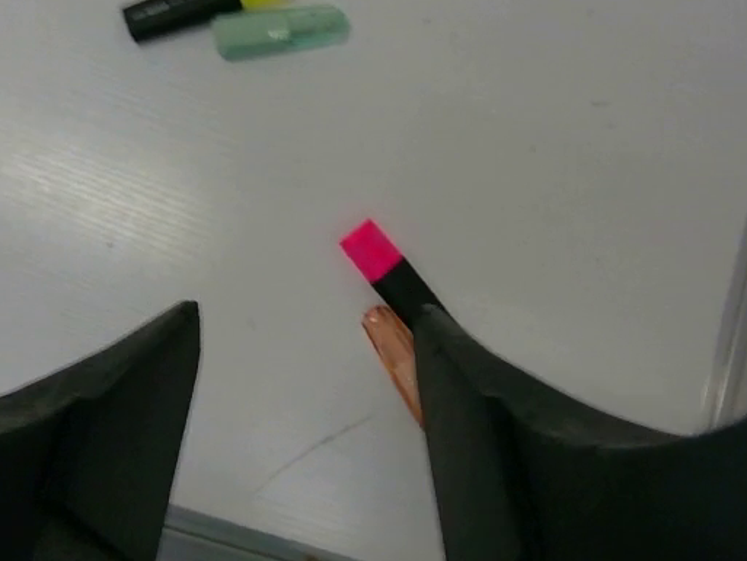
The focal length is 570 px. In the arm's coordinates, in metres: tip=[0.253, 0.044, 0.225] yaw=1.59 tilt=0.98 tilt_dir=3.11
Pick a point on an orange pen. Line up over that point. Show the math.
Orange pen: pixel (390, 351)
Spot straight below the gripper: (296, 308)
Error right in the image ≈ 0.058 m
Error up in the image ≈ -0.026 m
Image right, in the arm's axes = (cos(yaw), sin(yaw)) = (cos(1.59), sin(1.59)) = (-0.019, 1.000)
Image up, in the arm's axes = (-sin(yaw), cos(yaw)) = (-1.000, -0.019)
Move = error right × image right + error up × image up = 0.058 × (-0.019, 1.000) + (-0.026) × (-1.000, -0.019) = (0.025, 0.058) m
Target = tip + move = (0.253, 0.044) + (0.025, 0.058) = (0.278, 0.102) m
Length of the move = √(0.025² + 0.058²) = 0.063 m
Already lined up (within 0.02 m)? 0.063 ≥ 0.02, so no
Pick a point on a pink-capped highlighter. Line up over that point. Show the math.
Pink-capped highlighter: pixel (376, 258)
Spot straight below the gripper: (296, 308)
Error right in the image ≈ 0.049 m
Error up in the image ≈ 0.031 m
Image right, in the arm's axes = (cos(yaw), sin(yaw)) = (cos(1.59), sin(1.59)) = (-0.019, 1.000)
Image up, in the arm's axes = (-sin(yaw), cos(yaw)) = (-1.000, -0.019)
Move = error right × image right + error up × image up = 0.049 × (-0.019, 1.000) + 0.031 × (-1.000, -0.019) = (-0.032, 0.048) m
Target = tip + move = (0.253, 0.044) + (-0.032, 0.048) = (0.221, 0.092) m
Length of the move = √((-0.032)² + 0.048²) = 0.058 m
Already lined up (within 0.02 m)? 0.058 ≥ 0.02, so no
